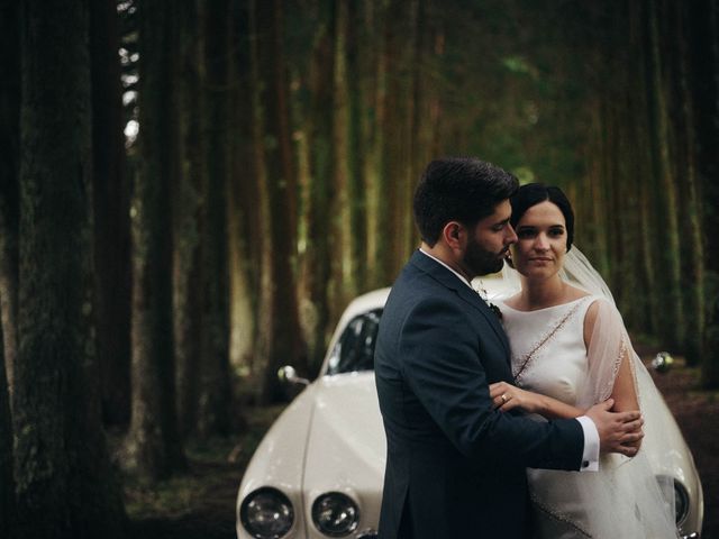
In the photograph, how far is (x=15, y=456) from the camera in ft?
17.8

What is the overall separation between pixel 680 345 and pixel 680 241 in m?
3.25

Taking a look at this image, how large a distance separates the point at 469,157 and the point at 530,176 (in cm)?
3297

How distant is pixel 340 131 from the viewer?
2067cm

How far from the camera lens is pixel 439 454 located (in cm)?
255

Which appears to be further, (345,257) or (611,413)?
(345,257)

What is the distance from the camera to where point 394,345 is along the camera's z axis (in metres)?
2.59

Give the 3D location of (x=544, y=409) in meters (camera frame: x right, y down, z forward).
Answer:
(0.58, 0.44, 2.66)

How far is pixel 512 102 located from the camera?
1043 inches

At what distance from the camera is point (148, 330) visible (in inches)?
326

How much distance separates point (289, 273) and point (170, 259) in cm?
554

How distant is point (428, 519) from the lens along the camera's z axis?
8.49 feet

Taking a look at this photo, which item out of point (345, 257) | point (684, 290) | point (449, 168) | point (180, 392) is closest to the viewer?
point (449, 168)

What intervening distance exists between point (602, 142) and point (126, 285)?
17.0m

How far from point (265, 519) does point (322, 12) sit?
1461 centimetres

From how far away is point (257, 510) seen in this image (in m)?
3.94

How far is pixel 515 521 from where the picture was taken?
266 centimetres

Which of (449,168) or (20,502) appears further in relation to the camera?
(20,502)

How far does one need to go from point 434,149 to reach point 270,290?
14007 mm

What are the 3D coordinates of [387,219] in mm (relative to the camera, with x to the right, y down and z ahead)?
(616, -1119, 19094)

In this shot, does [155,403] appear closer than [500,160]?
Yes

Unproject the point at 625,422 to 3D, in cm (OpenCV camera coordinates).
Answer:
(83, 48, 265)

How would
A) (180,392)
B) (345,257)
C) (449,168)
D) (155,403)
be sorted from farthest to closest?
(345,257)
(180,392)
(155,403)
(449,168)
